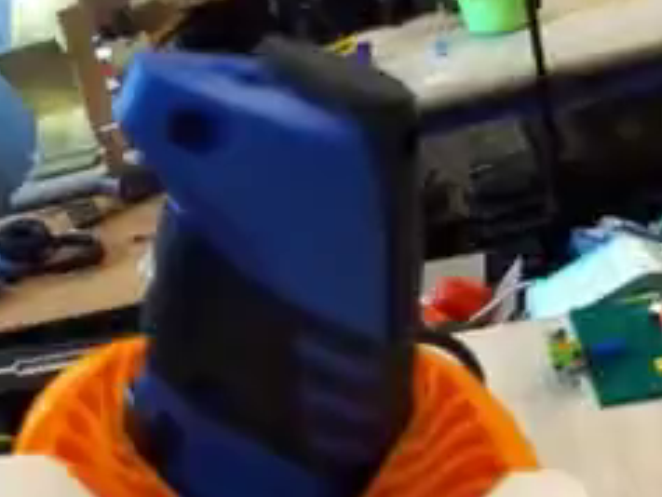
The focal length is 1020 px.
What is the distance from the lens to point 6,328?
1496mm

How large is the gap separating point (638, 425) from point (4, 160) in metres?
2.457

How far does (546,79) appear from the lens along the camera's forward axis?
2.122 m

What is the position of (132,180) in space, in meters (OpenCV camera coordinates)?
(-0.386, -0.132, 1.970)

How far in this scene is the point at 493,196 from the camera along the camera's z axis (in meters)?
2.657

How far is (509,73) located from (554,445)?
1.581 metres

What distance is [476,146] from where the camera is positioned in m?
3.070

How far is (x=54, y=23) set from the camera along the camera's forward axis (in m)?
2.370

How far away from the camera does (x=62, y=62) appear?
2381mm

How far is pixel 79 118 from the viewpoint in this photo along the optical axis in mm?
2423

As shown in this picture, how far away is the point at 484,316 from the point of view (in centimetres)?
107.0

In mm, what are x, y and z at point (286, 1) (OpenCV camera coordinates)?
(-141, -753, 3175)

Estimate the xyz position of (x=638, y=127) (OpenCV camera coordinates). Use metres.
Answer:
(0.741, -0.292, 2.567)

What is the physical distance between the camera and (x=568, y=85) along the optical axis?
7.161ft
